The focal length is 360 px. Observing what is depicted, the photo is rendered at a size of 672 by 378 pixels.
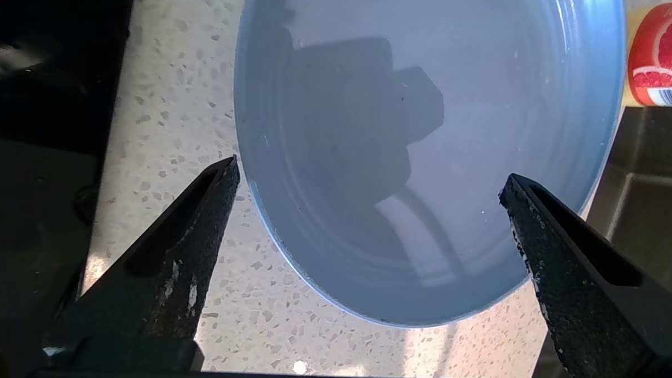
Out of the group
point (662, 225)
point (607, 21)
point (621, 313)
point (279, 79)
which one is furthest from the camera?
point (662, 225)

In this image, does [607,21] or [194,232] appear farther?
[607,21]

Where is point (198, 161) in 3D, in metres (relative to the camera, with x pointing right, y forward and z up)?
(-0.054, 0.142, 0.011)

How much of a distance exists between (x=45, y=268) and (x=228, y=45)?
0.103 meters

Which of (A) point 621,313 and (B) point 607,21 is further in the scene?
(B) point 607,21

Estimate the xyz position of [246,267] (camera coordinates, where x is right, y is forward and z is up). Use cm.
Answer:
(-3.9, 15.8, -3.4)

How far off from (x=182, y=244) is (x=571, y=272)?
0.089 m

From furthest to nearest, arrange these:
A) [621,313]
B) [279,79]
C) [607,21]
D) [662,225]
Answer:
[662,225]
[607,21]
[279,79]
[621,313]

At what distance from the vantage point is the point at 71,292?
129 millimetres

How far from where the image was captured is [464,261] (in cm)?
19.5

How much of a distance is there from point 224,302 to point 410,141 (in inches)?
4.44

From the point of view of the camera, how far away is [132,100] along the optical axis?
129mm

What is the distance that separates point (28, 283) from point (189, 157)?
0.068m

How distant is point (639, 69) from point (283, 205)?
21.2cm

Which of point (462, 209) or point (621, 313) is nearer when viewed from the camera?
point (621, 313)

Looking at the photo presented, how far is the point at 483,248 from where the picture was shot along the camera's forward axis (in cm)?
19.9

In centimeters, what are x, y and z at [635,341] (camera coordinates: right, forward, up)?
(5.4, 6.3, -2.7)

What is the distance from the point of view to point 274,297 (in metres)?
0.166

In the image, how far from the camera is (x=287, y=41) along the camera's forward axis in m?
0.143

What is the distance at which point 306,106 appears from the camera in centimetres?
15.2

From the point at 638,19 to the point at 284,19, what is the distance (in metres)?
0.204

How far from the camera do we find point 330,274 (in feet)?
0.517

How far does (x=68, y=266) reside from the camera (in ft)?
0.417
